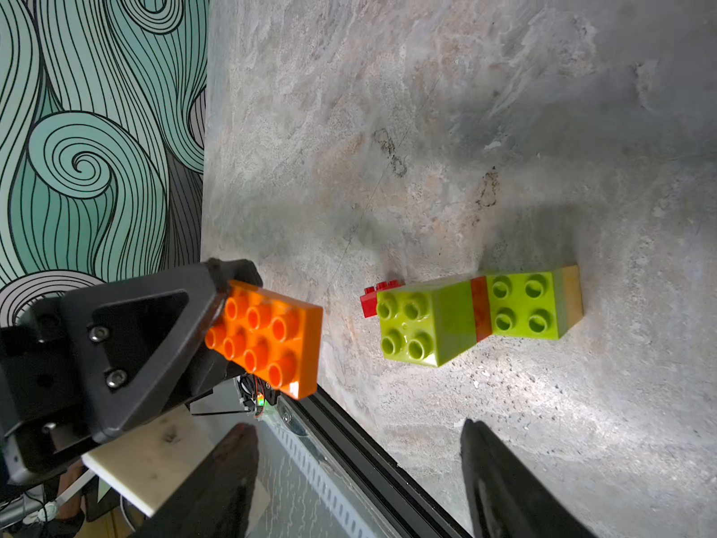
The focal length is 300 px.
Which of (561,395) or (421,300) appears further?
(561,395)

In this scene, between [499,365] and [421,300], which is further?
[499,365]

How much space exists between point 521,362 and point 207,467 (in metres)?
0.208

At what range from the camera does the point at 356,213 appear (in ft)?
1.007

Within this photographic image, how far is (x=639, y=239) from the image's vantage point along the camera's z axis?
0.553 feet

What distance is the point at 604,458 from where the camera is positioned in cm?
19.0

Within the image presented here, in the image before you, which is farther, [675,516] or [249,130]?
[249,130]

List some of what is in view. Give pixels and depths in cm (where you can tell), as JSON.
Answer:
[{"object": "long orange lego brick", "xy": [267, 340], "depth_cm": 11.8}, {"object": "small red brick", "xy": [373, 297]}]

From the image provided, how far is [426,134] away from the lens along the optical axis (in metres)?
0.248

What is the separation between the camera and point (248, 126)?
1.521ft

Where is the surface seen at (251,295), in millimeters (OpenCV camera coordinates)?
(-44, 10, 124)

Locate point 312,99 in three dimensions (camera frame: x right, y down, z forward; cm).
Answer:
(-5.3, -18.0, 34.0)

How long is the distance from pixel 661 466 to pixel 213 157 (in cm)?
67.4

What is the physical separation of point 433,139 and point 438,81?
0.134 ft

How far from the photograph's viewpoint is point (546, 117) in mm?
192

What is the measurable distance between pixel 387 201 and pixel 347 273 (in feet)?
0.281

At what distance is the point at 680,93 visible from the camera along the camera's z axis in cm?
15.3

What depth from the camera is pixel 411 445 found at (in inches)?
11.45
